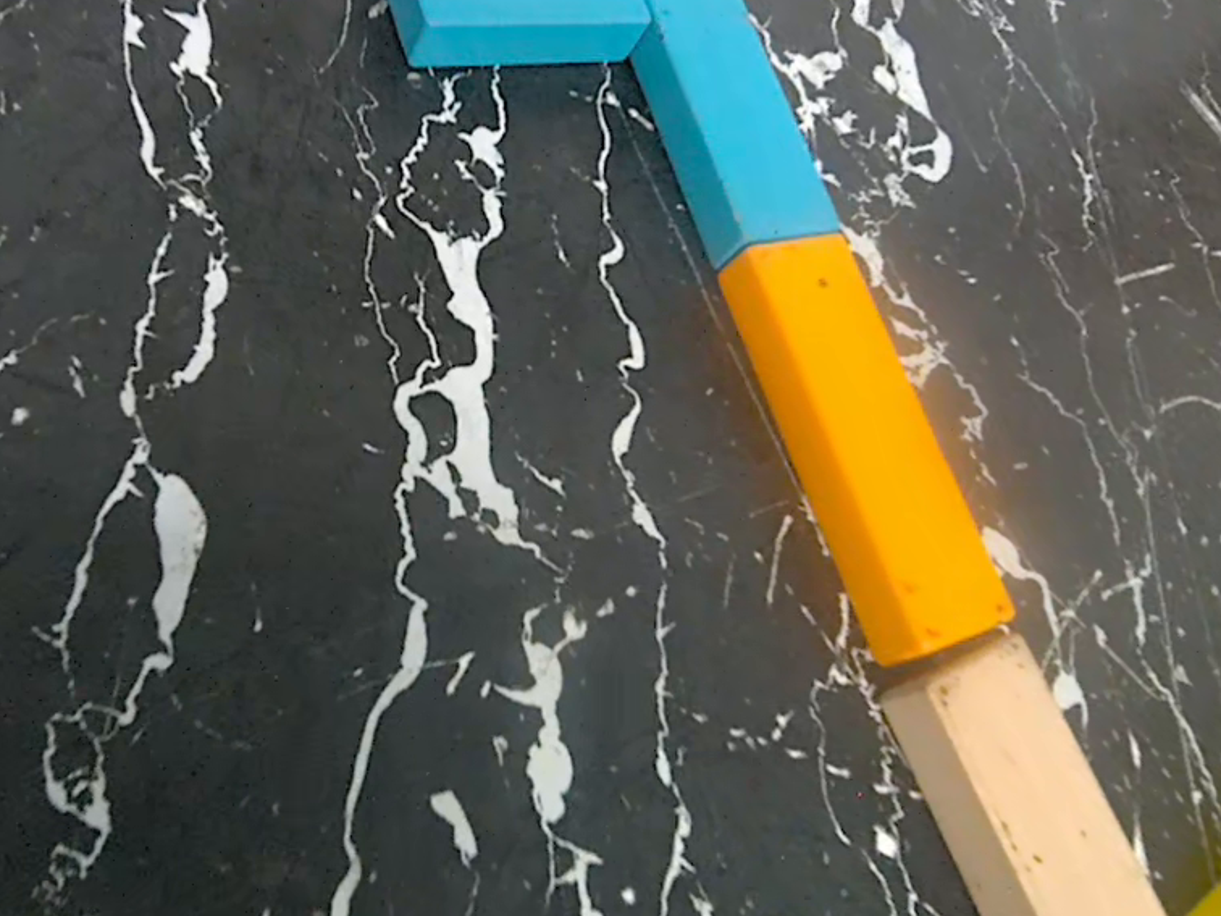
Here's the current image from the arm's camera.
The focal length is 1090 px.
The orange block is approximately 30 mm in width.
